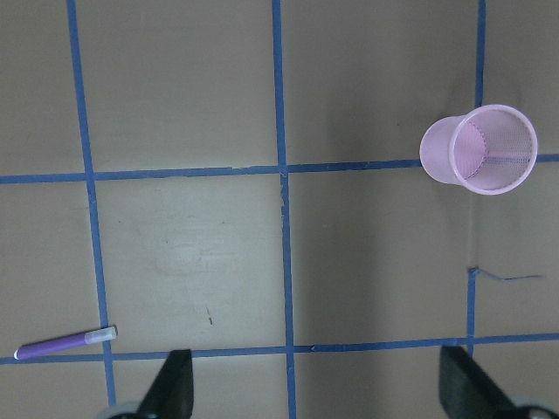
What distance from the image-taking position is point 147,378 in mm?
539

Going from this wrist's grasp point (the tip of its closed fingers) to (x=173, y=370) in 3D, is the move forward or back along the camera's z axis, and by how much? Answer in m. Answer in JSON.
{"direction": "back", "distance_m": 0.033}

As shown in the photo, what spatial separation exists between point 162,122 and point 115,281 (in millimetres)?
211

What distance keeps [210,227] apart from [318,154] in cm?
16.3

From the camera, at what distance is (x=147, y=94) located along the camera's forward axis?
48.8cm

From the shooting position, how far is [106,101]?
48.8 centimetres

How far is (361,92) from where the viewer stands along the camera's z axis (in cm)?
49.1

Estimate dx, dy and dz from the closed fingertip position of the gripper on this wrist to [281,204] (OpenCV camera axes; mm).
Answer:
(-13, -66, 349)

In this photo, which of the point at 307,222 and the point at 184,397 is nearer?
the point at 184,397

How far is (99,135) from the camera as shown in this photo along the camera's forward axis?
1.620ft

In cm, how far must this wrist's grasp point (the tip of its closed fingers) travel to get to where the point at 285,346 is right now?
39.6

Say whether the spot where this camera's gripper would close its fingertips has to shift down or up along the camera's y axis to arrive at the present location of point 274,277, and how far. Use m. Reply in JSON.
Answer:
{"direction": "down", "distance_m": 0.028}

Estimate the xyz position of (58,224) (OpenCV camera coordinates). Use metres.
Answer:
(-0.281, 0.017, 0.508)

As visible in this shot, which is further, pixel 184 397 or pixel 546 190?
pixel 546 190

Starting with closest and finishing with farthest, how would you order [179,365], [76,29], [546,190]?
[179,365]
[76,29]
[546,190]

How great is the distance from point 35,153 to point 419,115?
47.3 cm

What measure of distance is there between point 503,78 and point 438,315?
1.011 ft

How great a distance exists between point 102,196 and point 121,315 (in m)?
0.156

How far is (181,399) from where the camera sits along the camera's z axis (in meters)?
0.130

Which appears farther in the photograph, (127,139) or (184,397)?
(127,139)

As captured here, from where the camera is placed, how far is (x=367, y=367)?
0.543m

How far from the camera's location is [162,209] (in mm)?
508

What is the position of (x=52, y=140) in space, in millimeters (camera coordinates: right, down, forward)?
(-280, -87, 494)

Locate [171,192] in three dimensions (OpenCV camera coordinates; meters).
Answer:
(-0.137, -0.023, 0.505)

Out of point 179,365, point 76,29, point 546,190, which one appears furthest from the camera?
point 546,190

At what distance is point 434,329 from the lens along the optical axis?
0.537 m

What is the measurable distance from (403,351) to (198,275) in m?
0.289
